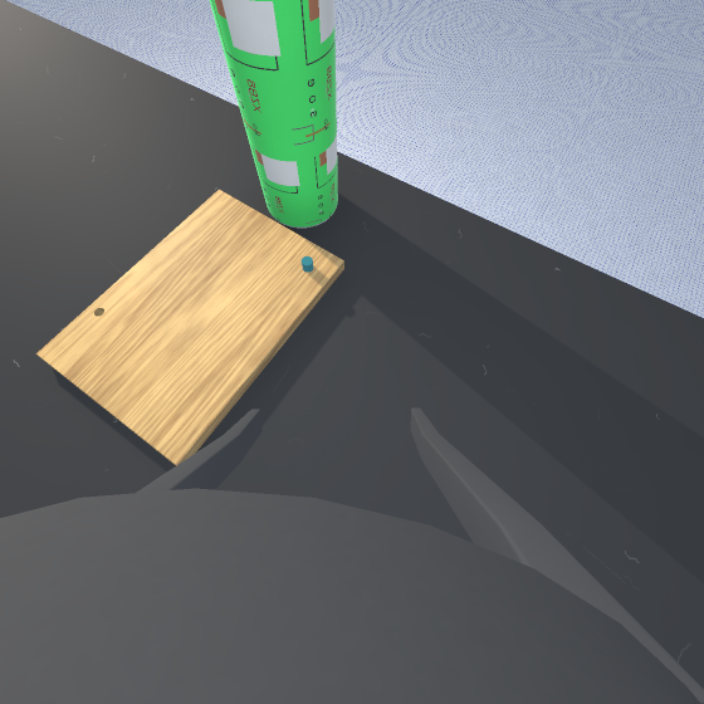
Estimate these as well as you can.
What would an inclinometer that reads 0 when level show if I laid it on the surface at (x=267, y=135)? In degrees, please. 90 deg
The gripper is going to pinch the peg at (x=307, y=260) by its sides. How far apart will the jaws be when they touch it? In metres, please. 0.007 m
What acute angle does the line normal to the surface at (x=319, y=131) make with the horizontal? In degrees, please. 0 deg
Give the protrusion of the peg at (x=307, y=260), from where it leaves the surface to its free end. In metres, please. 0.007 m
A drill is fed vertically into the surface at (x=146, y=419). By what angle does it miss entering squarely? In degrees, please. 0 deg
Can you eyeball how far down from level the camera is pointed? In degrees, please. 69 deg
